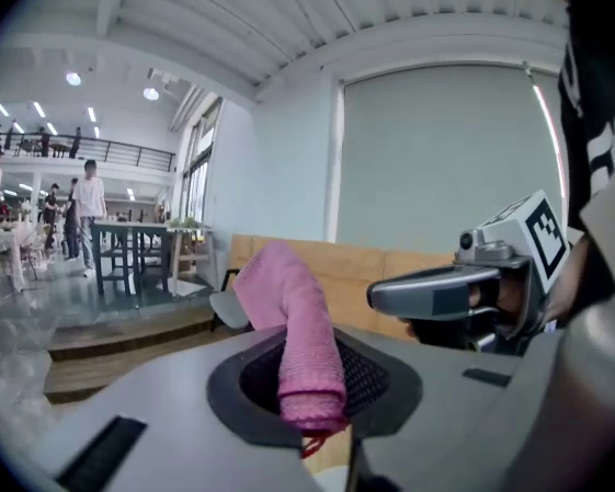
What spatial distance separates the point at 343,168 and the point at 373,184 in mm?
300

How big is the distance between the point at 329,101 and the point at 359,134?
39.8 cm

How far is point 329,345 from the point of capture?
7.4cm

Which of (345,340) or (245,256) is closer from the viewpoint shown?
(345,340)

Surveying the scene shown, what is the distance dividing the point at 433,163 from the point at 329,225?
88.5 centimetres

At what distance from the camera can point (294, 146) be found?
4.464 ft

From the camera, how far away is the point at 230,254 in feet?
5.79

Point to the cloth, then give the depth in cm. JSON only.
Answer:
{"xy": [304, 353], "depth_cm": 6.9}

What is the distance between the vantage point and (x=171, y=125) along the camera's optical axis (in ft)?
13.04

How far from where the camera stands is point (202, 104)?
3.56 meters

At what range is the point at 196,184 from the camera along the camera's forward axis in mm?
3776

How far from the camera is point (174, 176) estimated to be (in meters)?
4.43

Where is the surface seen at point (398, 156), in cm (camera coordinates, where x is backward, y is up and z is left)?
(-103.3, 66.1, -67.5)

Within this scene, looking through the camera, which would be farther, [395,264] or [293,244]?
[293,244]

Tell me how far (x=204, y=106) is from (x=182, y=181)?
2.52 metres

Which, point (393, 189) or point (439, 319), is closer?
point (439, 319)

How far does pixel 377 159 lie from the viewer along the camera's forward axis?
3.684 ft

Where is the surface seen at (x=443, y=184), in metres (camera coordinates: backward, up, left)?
(-0.873, 0.402, -0.906)
